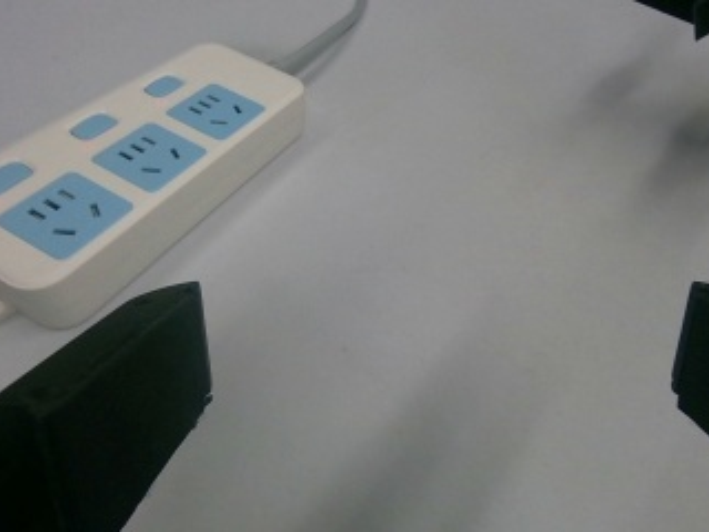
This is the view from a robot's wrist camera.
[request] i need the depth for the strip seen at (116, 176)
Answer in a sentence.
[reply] The strip seen at (116, 176) lies at roughly 207 mm from the camera.
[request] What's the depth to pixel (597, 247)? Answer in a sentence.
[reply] The z-distance from the camera to pixel (597, 247) is 252 mm.
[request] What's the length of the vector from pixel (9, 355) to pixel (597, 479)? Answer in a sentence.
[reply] In the real scene, pixel (9, 355) and pixel (597, 479) are separated by 227 mm, point to point.
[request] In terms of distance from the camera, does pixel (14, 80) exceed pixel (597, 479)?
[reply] Yes.
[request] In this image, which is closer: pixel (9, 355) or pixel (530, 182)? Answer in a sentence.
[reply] Between pixel (530, 182) and pixel (9, 355), the nearer to the camera turns out to be pixel (9, 355).
